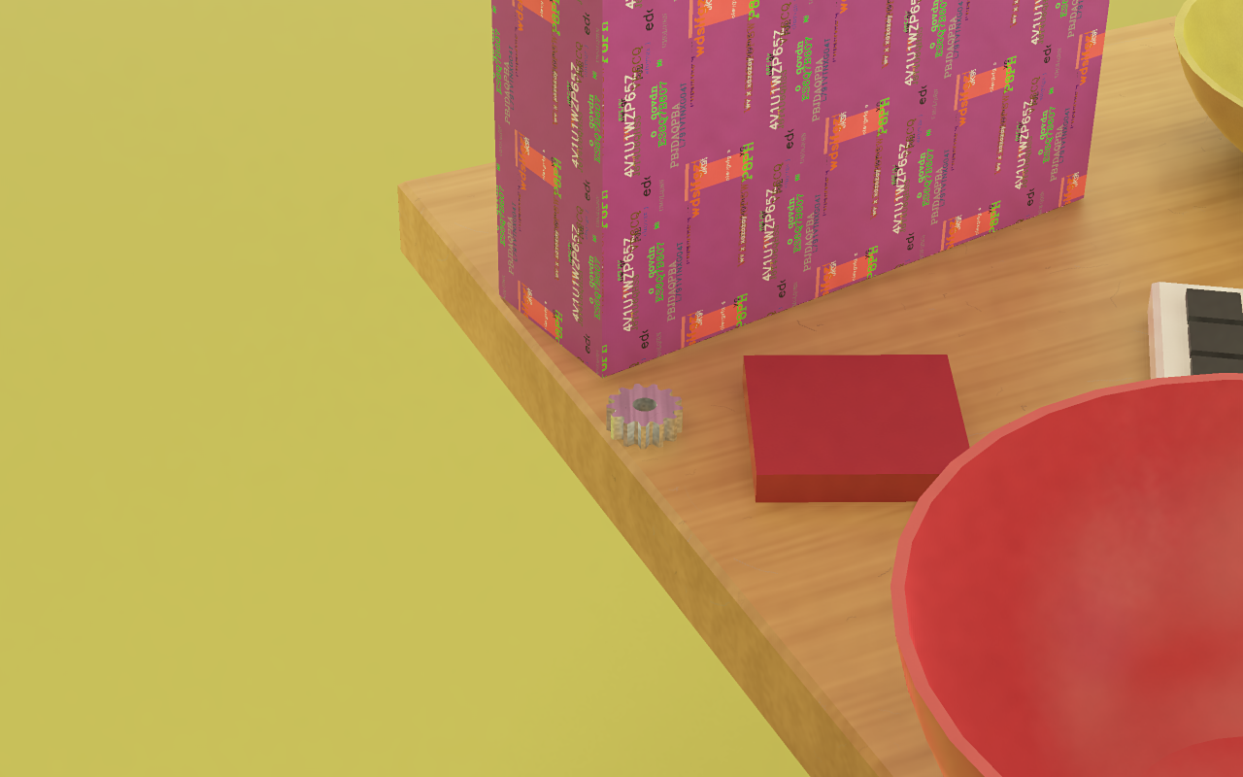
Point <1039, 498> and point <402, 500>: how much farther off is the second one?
130.3 centimetres.
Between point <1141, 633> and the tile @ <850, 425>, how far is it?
12.0 centimetres.
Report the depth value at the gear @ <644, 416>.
67.3 centimetres.
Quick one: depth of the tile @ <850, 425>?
66.7 centimetres.
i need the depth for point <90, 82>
248.0 centimetres.
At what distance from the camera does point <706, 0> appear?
65.6 centimetres.
